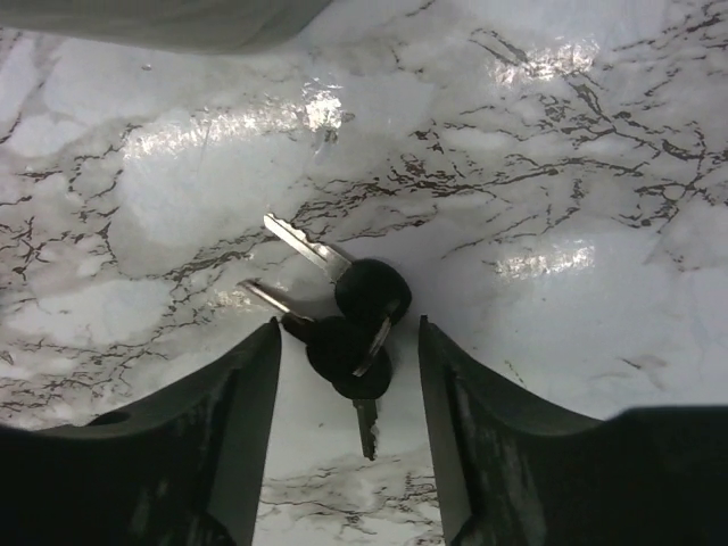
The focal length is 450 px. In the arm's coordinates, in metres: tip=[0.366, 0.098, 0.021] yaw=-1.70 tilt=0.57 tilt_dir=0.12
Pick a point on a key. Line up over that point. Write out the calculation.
Key: pixel (372, 292)
Spot straight below the gripper: (348, 334)
Error right in the picture: about 0.008 m
Error up in the picture: about 0.014 m
Picture right, in the arm's axes = (cos(yaw), sin(yaw)) = (cos(-1.70), sin(-1.70)) = (-0.129, -0.992)
Picture up, in the arm's axes = (-sin(yaw), cos(yaw)) = (0.992, -0.129)
Move = error right * picture right + error up * picture up = 0.008 * (-0.129, -0.992) + 0.014 * (0.992, -0.129) = (0.013, -0.010) m
Target = tip + move = (0.366, 0.098) + (0.013, -0.010) = (0.379, 0.088) m
Distance to move = sqrt(0.013^2 + (-0.010)^2) = 0.016 m
Already lined up (within 0.02 m)? 0.016 < 0.02, so yes
